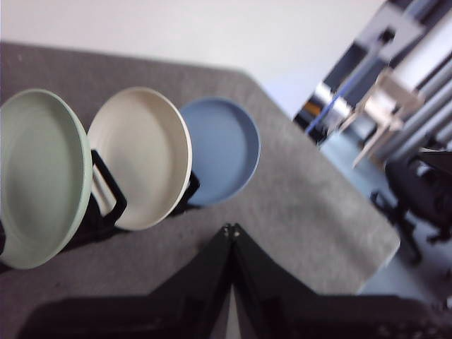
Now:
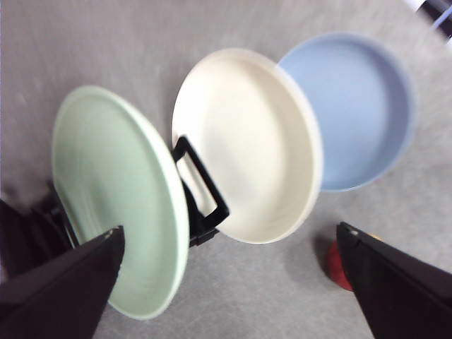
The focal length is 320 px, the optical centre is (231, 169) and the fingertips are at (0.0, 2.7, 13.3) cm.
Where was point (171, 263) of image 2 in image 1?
[72, 216]
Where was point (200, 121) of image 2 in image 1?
[108, 143]
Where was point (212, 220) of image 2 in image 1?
[112, 217]
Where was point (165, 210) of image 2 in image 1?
[76, 175]
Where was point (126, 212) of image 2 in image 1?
[40, 190]
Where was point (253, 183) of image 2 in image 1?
[147, 184]
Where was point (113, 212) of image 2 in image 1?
[26, 194]
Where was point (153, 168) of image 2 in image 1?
[69, 146]
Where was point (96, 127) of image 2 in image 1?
[23, 124]
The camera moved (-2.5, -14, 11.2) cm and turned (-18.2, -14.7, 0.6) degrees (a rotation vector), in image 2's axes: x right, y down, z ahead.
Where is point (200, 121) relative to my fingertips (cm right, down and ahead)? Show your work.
Match in image 1: (108, 143)
Lens distortion: small
With the camera's turn undone = (108, 143) rotated by (18.2, 14.7, -0.6) degrees = (190, 40)
Disparity in y = 40 − 121 = -81 px
Pixels from centre = 40 − 169 = -129 px
Depth = (focal length × move down − pixels from centre × move ahead) / disparity = (320 × (-14) − (-129) × 11.2) / (-81) = (-4480 − (-1444.8)) / (-81) = -3035.2 / (-81) = 37.5 cm
Right of the camera = (x − centre x) × depth / focal length = (200 − 231) × 37.5 / 320 = -3.6 cm
Down from the camera = (y − centre y) × depth / focal length = (121 − 169) × 37.5 / 320 = -5.6 cm
Offset = (right, down, depth) − fingertips = (-3.6, -5.6, 37.5) − (0.0, 2.7, 13.3) = (-3.6, -8.3, 24.2) cm
If I closed now, would that point be between the fingertips? no
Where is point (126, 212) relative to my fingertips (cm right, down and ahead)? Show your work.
Match in image 1: (40, 190)
Lens distortion: small
With the camera's turn undone = (40, 190) rotated by (18.2, 14.7, -0.6) degrees = (135, 91)
Disparity in y = 91 − 212 = -121 px
Pixels from centre = 91 − 169 = -78 px
Depth = (focal length × move down − pixels from centre × move ahead) / disparity = (320 × (-14) − (-78) × 11.2) / (-121) = (-4480 − (-873.6)) / (-121) = -3606.4 / (-121) = 29.8 cm
Right of the camera = (x − centre x) × depth / focal length = (126 − 231) × 29.8 / 320 = -9.8 cm
Down from the camera = (y − centre y) × depth / focal length = (212 − 169) × 29.8 / 320 = 4.0 cm
Offset = (right, down, depth) − fingertips = (-9.8, 4.0, 29.8) − (0.0, 2.7, 13.3) = (-9.8, 1.3, 16.5) cm
If I closed now, would that point be between the fingertips? no
